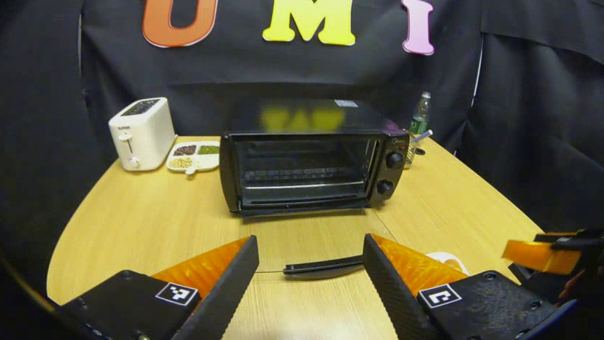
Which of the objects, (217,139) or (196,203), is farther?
(217,139)

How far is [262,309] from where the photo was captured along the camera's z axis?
25.3cm

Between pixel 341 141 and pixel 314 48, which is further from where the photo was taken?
pixel 314 48

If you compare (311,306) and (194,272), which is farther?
(311,306)

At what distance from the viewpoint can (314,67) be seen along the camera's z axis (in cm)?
69.8

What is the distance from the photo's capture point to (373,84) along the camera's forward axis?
0.77 metres

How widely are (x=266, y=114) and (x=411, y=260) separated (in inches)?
13.65

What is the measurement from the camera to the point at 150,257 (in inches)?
11.38

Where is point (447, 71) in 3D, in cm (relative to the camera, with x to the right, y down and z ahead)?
(62.6, -46.8, 77.4)

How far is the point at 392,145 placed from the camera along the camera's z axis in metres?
0.35

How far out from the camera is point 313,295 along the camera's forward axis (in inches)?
10.97

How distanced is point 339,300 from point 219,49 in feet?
2.51

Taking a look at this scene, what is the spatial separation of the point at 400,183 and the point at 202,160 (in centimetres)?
47.0

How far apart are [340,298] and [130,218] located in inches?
15.32

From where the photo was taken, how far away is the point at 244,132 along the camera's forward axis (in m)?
0.31

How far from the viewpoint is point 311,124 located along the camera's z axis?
0.35 m

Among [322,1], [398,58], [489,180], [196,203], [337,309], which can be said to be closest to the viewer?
[337,309]

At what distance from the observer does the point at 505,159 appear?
78.0cm

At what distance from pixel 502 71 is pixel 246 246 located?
1166 millimetres

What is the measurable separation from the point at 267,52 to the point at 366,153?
1.663ft

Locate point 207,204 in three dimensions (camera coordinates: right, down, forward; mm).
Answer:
(-182, 79, 421)

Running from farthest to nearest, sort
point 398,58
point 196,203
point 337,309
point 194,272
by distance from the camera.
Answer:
point 398,58, point 196,203, point 337,309, point 194,272

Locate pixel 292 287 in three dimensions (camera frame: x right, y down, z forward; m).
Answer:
(-0.016, 0.188, 0.291)
